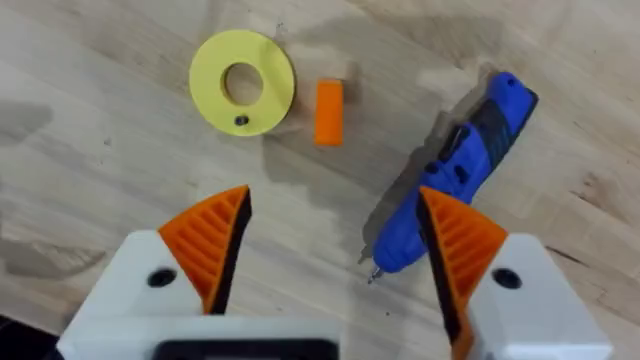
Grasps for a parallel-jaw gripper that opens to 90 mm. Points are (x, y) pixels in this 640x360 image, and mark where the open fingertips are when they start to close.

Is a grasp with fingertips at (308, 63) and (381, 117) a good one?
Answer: No

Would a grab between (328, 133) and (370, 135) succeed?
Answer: No

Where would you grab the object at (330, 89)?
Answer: [[301, 109], [355, 111]]

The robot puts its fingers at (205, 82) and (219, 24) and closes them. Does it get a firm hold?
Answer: No

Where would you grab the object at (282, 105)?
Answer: [[244, 86], [272, 139]]

